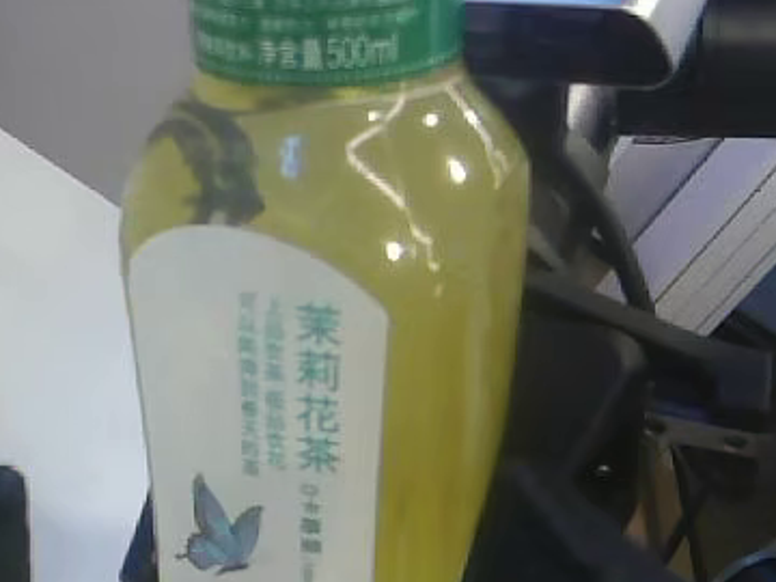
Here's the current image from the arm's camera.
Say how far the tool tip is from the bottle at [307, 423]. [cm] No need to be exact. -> About 6 cm
